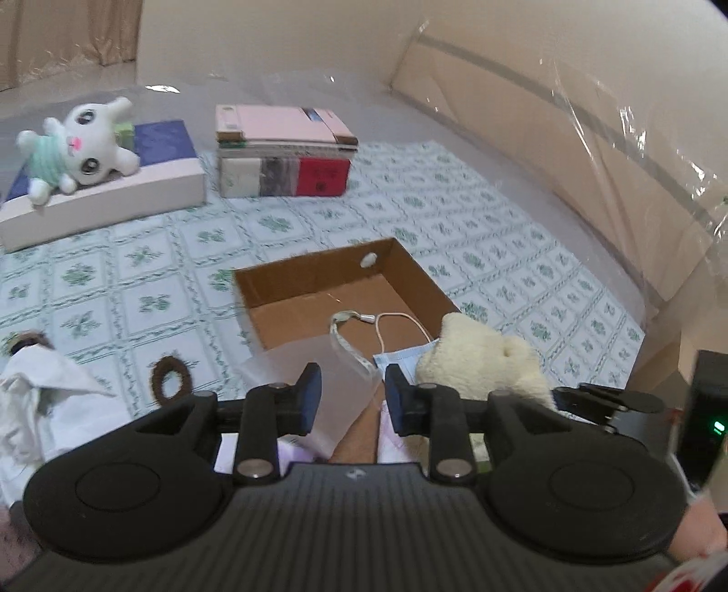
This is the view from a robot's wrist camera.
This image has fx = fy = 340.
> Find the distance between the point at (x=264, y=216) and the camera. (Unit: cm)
roughly 49.9 centimetres
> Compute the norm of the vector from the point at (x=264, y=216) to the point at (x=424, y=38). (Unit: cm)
roughly 145.2 centimetres
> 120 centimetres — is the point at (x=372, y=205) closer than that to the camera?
yes
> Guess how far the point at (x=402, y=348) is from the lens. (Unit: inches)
roughly 15.4 inches
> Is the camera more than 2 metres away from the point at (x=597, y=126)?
no
